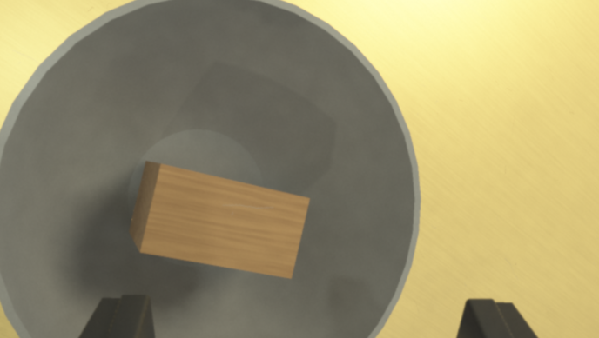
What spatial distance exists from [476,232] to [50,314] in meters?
0.233

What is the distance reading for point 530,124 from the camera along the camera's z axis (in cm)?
33.1

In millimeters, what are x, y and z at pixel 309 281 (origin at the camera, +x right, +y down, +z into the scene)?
(5, 53, 254)

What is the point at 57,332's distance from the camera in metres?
0.191

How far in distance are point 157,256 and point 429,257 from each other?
0.501ft

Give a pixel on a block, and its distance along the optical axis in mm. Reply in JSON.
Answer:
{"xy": [217, 221], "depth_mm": 203}

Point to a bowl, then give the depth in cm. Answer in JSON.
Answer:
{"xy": [223, 119], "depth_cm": 25.4}

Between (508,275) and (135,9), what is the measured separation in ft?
0.860

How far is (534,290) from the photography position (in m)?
0.338

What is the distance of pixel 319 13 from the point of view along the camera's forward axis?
277 mm

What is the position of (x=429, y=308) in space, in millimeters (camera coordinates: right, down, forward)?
(74, 80, 309)

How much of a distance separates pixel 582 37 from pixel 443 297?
184 millimetres

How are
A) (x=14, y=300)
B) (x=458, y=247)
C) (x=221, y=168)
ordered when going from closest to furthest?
(x=14, y=300)
(x=221, y=168)
(x=458, y=247)

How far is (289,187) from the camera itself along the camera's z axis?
267 mm

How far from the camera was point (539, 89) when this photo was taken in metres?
0.333

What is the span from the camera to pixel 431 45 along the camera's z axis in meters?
0.303

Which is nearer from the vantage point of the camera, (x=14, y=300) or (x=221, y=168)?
(x=14, y=300)

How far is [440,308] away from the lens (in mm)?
312

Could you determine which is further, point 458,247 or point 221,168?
point 458,247
